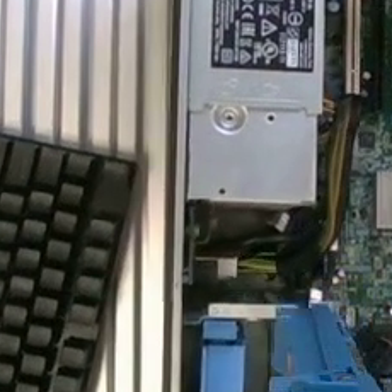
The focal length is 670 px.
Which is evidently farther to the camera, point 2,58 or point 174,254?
point 2,58

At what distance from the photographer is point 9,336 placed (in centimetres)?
46.2

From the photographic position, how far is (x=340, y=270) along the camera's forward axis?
18.34 inches

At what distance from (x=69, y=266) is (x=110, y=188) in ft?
0.195

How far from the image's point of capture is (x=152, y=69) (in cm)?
50.2

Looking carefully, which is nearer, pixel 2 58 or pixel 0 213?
pixel 0 213

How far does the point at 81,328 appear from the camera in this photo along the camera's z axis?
471 millimetres

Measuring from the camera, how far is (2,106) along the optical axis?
50.4 cm

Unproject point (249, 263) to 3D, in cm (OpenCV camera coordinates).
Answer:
(3.3, 4.0, 40.1)

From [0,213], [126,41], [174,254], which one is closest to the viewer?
[174,254]

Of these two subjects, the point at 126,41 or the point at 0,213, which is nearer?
the point at 0,213

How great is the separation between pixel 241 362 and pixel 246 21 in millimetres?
169

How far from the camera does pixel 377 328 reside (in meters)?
0.469

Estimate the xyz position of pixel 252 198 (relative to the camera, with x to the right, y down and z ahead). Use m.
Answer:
(0.028, 0.001, 0.328)

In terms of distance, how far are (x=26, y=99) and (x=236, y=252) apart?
20.8 cm

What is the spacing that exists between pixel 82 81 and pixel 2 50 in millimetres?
61

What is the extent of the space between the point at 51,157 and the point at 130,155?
5.8cm

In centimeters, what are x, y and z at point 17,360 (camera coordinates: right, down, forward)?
(-11.8, 11.0, 46.6)

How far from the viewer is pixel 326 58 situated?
0.475 m

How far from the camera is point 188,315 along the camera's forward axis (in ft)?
1.109

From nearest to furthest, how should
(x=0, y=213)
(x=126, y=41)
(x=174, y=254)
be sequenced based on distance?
(x=174, y=254) → (x=0, y=213) → (x=126, y=41)

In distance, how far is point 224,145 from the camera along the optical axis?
1.079 ft

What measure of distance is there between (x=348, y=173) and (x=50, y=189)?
0.663 feet
